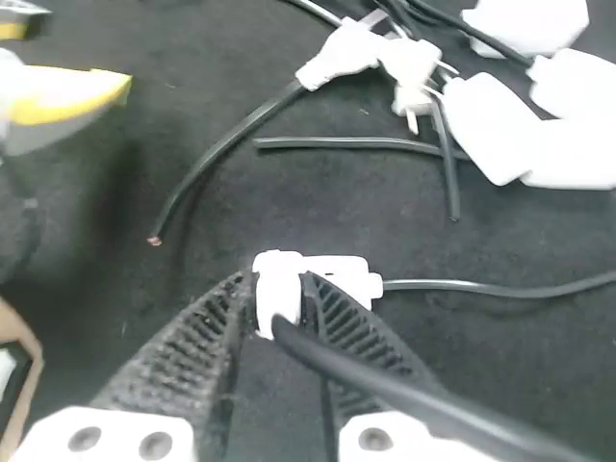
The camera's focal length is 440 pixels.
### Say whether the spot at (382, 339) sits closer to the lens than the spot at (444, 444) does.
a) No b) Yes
a

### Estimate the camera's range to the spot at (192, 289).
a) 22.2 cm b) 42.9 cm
a

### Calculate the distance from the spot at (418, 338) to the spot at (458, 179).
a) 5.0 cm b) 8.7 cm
b

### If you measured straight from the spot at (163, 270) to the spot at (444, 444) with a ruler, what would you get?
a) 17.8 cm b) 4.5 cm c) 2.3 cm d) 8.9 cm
a

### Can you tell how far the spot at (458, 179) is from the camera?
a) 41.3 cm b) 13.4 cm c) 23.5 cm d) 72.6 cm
c

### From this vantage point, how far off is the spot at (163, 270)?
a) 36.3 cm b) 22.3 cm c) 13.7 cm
b

